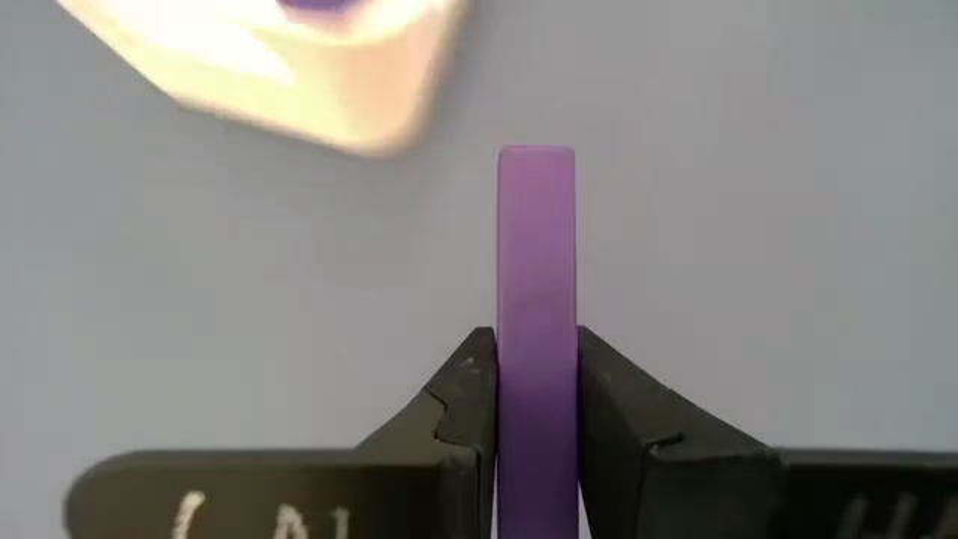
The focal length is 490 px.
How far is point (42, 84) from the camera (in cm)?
19.7
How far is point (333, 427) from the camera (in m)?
0.172
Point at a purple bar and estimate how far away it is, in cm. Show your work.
Location: (536, 166)
Endpoints: (499, 342), (575, 342)
Span in the image = 575 - 499 = 76 px
Physical span ≈ 1.3 cm
Depth = focal length × physical span / span in the image = 490 × 1.3 / 76 = 8.4 cm
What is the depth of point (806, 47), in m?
0.229
